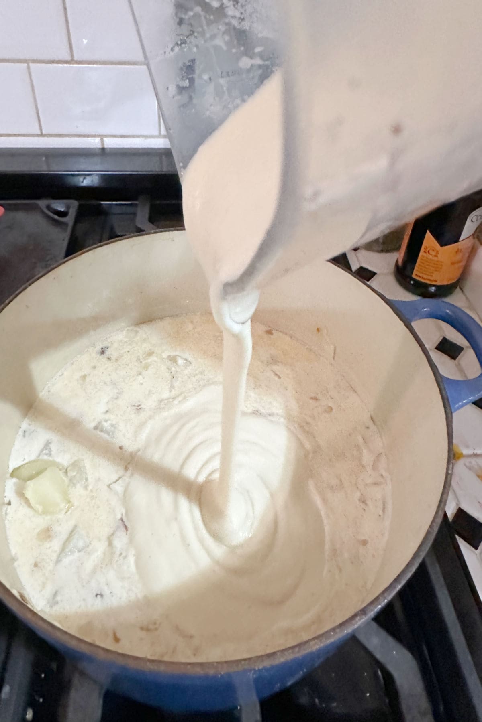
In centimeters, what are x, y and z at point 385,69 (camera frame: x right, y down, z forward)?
(6, -12, 23)

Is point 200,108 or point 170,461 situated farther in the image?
point 170,461

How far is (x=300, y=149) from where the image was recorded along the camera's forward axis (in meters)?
0.24

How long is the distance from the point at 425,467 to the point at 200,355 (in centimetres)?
32

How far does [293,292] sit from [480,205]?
0.88 ft

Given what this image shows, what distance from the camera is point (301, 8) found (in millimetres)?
237

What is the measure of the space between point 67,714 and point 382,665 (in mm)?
270

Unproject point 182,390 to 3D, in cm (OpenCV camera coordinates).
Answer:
(-7, 4, 67)

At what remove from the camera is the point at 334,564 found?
53 centimetres

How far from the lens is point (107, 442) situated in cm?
62

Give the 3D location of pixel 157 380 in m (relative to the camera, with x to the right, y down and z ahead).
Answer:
(-0.11, 0.02, 0.68)

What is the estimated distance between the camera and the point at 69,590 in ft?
1.63

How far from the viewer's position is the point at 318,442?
63 centimetres

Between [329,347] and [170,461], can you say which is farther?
[329,347]

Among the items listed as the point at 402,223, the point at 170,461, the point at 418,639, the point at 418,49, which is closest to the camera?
the point at 418,49

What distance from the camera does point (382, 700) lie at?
49 centimetres

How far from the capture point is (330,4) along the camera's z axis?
23cm

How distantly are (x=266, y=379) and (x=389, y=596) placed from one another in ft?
1.24

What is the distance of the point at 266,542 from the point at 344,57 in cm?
44

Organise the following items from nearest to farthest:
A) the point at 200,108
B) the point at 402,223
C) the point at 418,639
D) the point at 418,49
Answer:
the point at 418,49, the point at 402,223, the point at 200,108, the point at 418,639

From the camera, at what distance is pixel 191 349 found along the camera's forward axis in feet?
2.36

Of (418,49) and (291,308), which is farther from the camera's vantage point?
(291,308)

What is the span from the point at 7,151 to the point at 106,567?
0.59 meters
